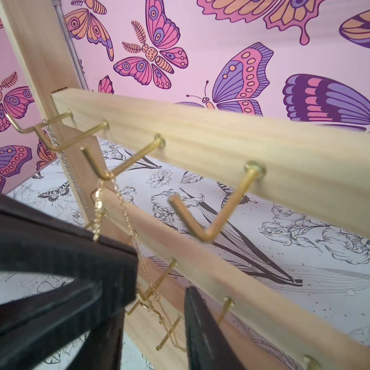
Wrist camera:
Guess how far the upright pale wooden stand seen at (x=247, y=153) is from the lens. Answer: 7.5 cm
Depth of the point at (x=54, y=187) from the viewer? Answer: 49.5 cm
Which has the larger distance to the camera, the point at (x=216, y=73) or the point at (x=308, y=32)? Answer: The point at (x=216, y=73)
closer one? the point at (x=333, y=304) / the point at (x=262, y=156) Answer: The point at (x=262, y=156)
Say whether the point at (x=163, y=128) is located less than 20 cm from the camera that shot this. (yes/no) Answer: Yes
